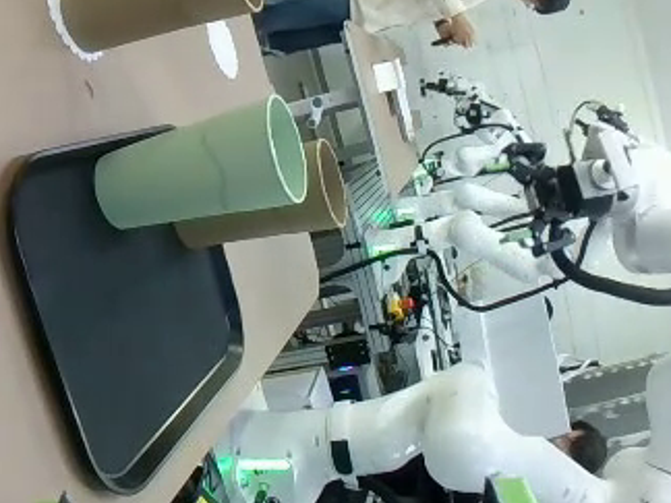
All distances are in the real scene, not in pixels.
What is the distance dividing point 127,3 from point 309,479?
0.750 metres

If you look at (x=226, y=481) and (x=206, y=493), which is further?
(x=226, y=481)

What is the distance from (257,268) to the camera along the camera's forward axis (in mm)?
937

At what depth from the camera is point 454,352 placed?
2962mm

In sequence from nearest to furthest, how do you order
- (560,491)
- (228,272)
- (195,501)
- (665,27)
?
(228,272) → (195,501) → (560,491) → (665,27)

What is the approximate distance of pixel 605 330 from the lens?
17.912 ft

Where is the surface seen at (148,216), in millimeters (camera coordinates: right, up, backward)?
(-149, 28, -587)

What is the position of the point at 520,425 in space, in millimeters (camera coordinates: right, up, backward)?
(636, -588, -2467)

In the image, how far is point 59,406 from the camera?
0.486 meters

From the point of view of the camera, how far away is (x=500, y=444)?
38.63 inches

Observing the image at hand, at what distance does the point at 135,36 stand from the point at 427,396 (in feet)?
2.218

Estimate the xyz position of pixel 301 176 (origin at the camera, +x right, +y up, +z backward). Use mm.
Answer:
(-27, 60, -609)

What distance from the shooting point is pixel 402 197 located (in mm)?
3098

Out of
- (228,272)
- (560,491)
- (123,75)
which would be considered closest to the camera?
(123,75)

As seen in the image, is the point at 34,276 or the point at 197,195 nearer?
the point at 34,276

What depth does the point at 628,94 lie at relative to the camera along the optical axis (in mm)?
5054

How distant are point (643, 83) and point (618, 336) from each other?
1880mm

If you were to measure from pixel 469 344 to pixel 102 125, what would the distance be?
2320 millimetres

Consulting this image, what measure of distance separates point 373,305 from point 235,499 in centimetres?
155.8

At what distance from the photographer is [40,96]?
534 millimetres

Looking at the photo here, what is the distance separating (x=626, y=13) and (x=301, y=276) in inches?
183.84

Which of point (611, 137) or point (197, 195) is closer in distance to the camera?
point (197, 195)

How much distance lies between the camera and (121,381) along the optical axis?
1.859ft
